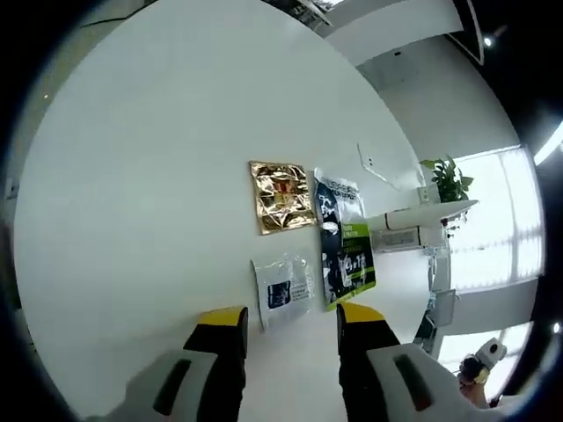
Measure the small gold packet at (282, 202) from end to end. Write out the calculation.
Actual size ≈ 6.2 cm
Endpoints: (275, 164), (288, 229)
Size in the image = √((288 - 275)² + (229 - 164)²) = 66 px
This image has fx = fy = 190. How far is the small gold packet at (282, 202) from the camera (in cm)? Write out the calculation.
Depth = focal length × actual size / size in the image = 190 × 6.2 / 66 = 17.8 cm
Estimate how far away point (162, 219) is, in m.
0.10
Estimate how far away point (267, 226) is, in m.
0.15
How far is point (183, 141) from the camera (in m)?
0.11
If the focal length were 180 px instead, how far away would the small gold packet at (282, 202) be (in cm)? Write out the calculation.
Depth = focal length × actual size / size in the image = 180 × 6.2 / 66 = 16.9 cm
